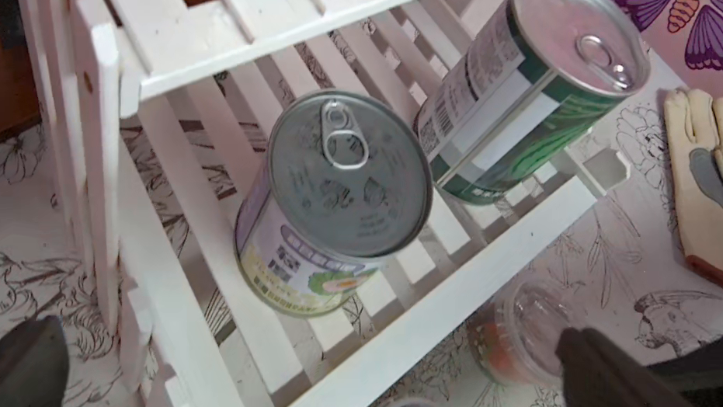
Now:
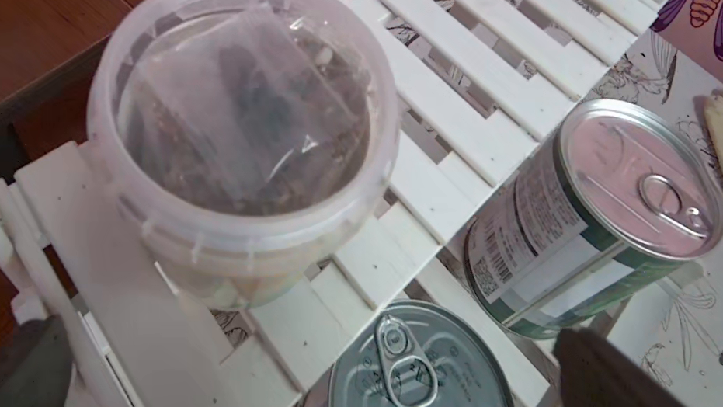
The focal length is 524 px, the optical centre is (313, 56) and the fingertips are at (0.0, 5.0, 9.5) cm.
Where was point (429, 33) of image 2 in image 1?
out of view
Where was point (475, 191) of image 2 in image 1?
out of view
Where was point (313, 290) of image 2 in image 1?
out of view
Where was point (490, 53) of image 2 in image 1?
out of view
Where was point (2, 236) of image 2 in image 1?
out of view
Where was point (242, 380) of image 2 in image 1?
[202, 27]
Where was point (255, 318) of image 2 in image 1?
out of view
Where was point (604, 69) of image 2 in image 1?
out of view
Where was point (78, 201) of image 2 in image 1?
out of view
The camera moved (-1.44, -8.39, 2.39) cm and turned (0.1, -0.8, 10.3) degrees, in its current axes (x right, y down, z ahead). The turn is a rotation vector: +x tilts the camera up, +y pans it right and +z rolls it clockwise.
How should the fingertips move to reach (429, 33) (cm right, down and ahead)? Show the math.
In image 1: out of view, so can't triangulate
Estimated depth: about 22.2 cm
Right of the camera = (x - centre x) * depth / focal length = (429 - 313) * 22.2 / 524 = 4.9 cm
Down from the camera = (y - centre y) * depth / focal length = (33 - 56) * 22.2 / 524 = -1.0 cm
From the fingertips = (right, down, depth) - fingertips = (4.9, -1.0, 22.2) - (0.0, 5.0, 9.5) = (4.9, -6.0, 12.7) cm
Between the fingers? no
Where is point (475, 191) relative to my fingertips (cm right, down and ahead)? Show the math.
In image 1: out of view, so can't triangulate
Estimated depth: about 18.6 cm
Right of the camera: about 5.8 cm
Down from the camera: about 4.5 cm
From the fingertips = (right, down, depth) - fingertips = (5.8, 4.5, 18.6) - (0.0, 5.0, 9.5) = (5.8, -0.5, 9.1) cm
Between the fingers? no
